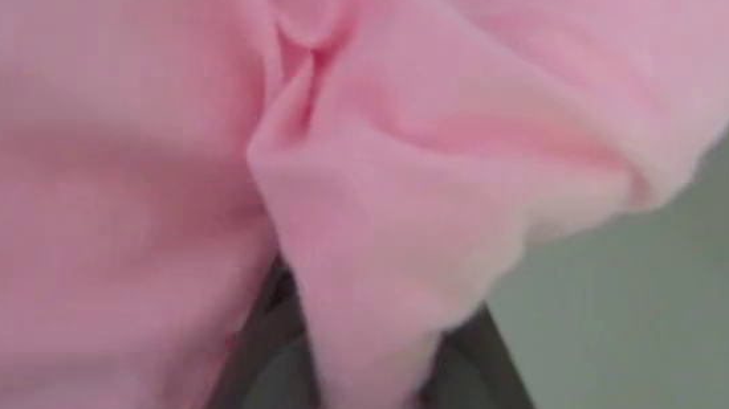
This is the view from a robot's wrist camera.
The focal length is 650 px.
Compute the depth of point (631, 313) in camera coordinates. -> Maybe 729 mm.
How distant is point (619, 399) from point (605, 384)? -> It's about 33 mm.
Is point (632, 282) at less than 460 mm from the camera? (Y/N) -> N
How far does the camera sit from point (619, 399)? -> Roughly 746 mm.
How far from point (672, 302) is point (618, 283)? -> Around 94 mm, point to point.
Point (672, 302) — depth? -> 756 mm from the camera.
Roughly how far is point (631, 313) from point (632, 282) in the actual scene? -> About 35 mm.
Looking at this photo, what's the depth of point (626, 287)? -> About 718 mm.
